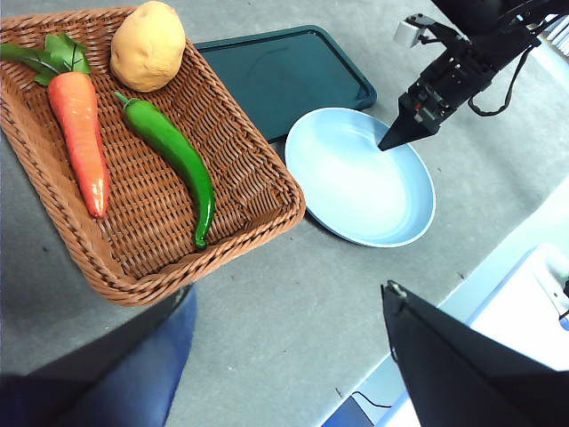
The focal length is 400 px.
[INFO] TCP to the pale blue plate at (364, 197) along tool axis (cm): 34.9
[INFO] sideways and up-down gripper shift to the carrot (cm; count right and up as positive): [-18.1, +1.5]
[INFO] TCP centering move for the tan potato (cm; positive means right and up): [-13.3, +8.6]
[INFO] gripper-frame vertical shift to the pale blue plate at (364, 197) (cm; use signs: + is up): -8.0
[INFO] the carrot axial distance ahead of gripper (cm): 23.4
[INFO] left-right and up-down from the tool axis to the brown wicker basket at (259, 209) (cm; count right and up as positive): [-3.1, -6.2]
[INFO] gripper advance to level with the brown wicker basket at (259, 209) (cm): 25.4
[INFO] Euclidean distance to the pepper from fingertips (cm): 28.2
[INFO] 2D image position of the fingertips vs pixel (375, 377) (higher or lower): higher
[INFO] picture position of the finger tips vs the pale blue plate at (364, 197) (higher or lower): lower
